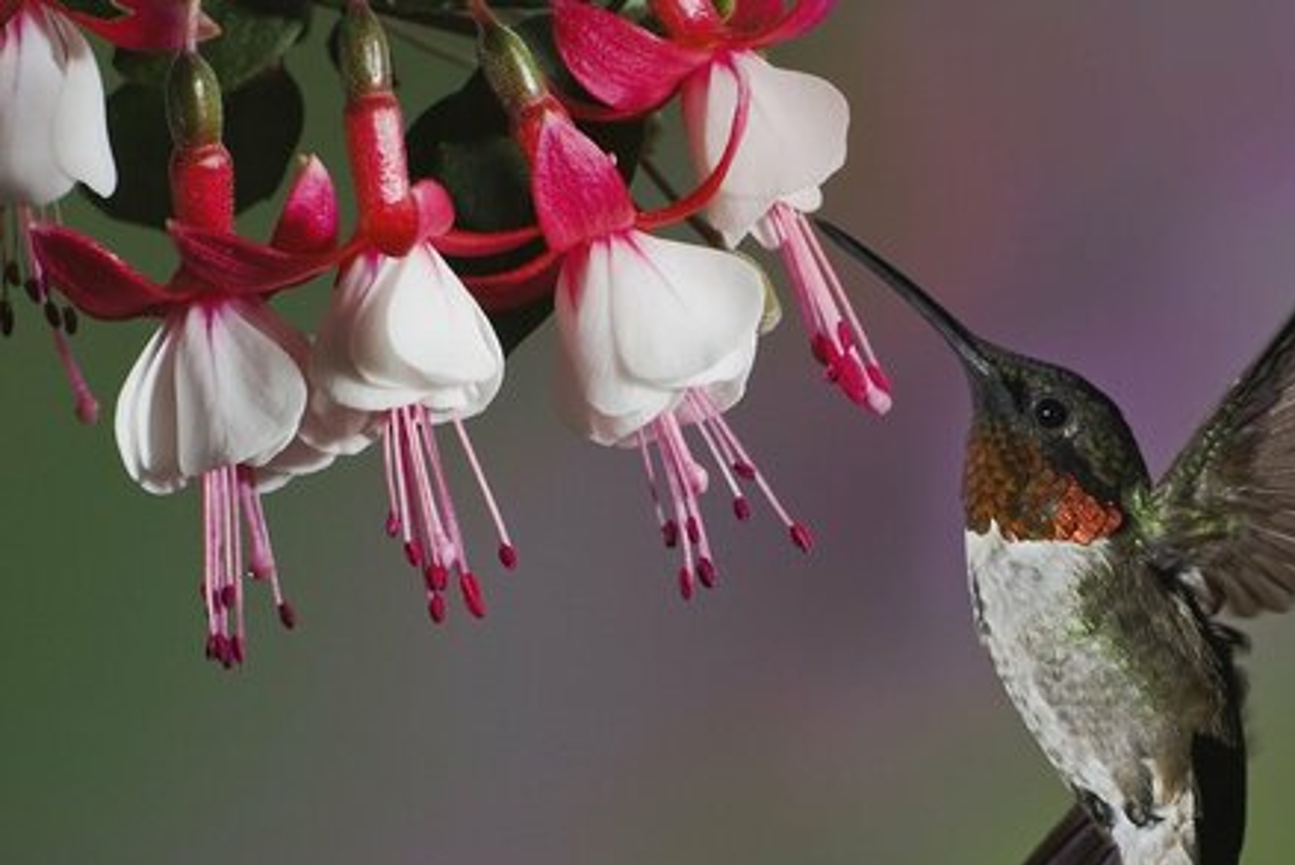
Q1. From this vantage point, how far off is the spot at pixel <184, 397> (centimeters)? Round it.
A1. 28 centimeters.

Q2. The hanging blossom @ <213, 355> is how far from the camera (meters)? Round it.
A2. 0.28 meters.

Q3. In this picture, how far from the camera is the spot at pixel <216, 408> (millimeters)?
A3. 281 millimeters.

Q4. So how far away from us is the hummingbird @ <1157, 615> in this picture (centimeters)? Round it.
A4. 38 centimeters.

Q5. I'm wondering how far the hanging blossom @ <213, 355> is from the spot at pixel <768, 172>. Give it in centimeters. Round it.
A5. 4 centimeters.

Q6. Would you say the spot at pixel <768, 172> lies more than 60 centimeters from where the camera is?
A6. No.

